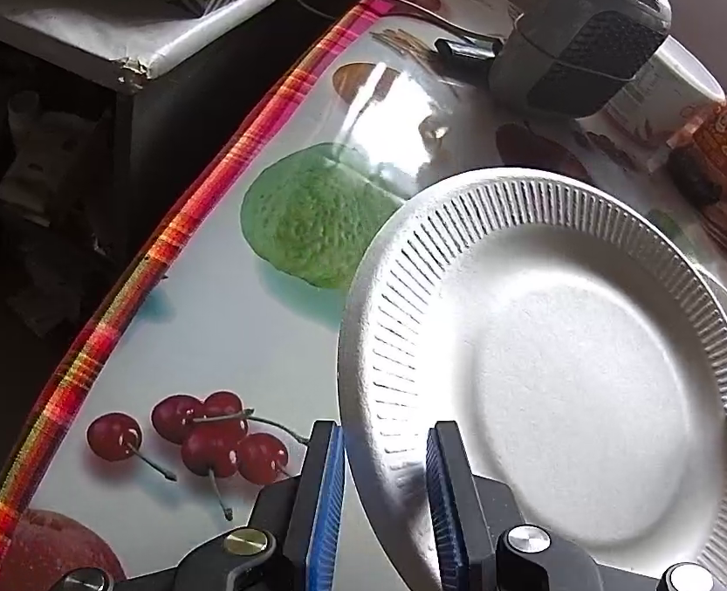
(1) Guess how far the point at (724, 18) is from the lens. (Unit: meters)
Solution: 0.506 m
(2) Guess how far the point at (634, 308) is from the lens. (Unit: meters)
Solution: 0.194 m
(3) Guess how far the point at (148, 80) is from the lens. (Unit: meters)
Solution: 0.290 m
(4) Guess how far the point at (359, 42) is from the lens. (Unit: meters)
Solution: 0.351 m
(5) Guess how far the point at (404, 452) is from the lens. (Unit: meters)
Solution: 0.128 m
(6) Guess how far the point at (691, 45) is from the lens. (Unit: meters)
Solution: 0.552 m
